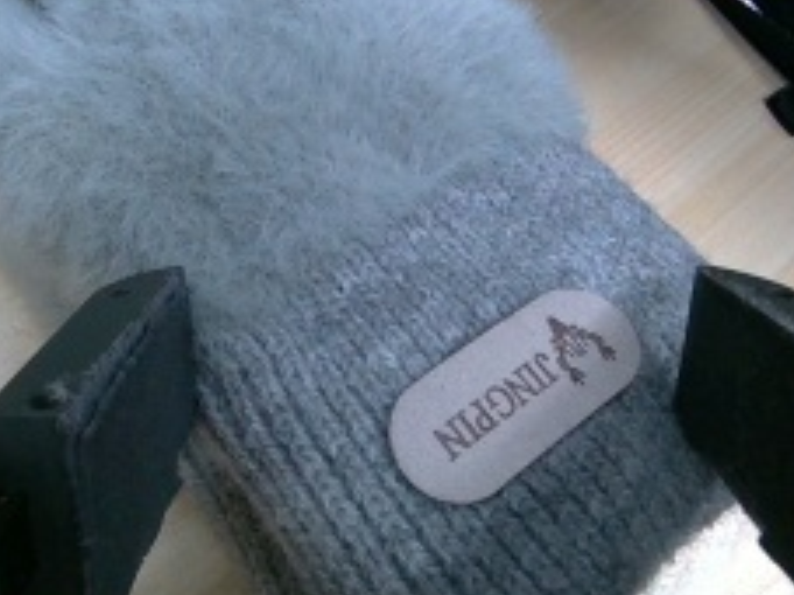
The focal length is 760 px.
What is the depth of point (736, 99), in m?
0.22
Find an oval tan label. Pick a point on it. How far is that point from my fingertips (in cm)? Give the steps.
Where the fingertips would meet: at (435, 320), depth ~ 11.4 cm
Oval tan label: at (512, 397), depth ~ 9.6 cm
Ahead = object depth - fingertip depth = 9.6 - 11.4 = -1.8 cm
Right of the fingertips ~ 0.8 cm
Down from the fingertips ~ 0.9 cm
Total distance = sqrt(ahead**2 + right**2 + down**2) = sqrt((-1.8)**2 + 0.8**2 + 0.9**2) = 2.2 cm
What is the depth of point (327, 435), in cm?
9.4
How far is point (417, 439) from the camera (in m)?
0.09
